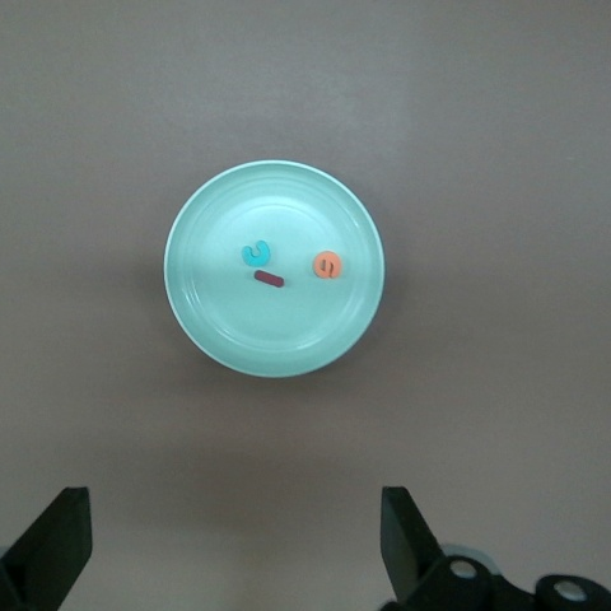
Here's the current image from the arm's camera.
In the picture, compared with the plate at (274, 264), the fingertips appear lower.
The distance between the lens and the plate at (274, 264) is 465 mm.
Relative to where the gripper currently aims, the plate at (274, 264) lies 15 mm right and 80 mm up.
